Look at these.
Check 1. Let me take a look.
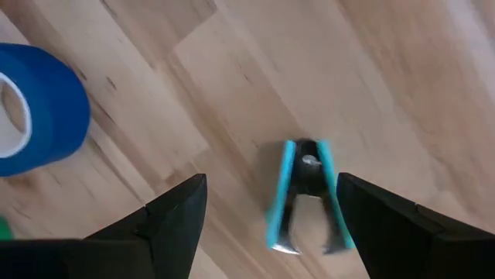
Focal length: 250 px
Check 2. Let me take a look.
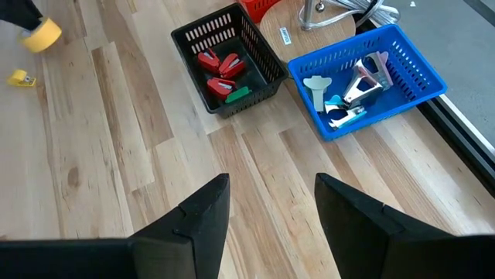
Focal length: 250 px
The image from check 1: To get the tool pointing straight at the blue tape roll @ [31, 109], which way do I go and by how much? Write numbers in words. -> Eleven centimetres to the left and three centimetres up
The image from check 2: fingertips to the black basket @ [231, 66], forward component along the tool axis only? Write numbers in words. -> Twenty-nine centimetres
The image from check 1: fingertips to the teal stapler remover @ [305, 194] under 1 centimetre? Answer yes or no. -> No
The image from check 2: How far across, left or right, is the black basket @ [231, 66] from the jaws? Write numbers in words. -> Four centimetres to the left
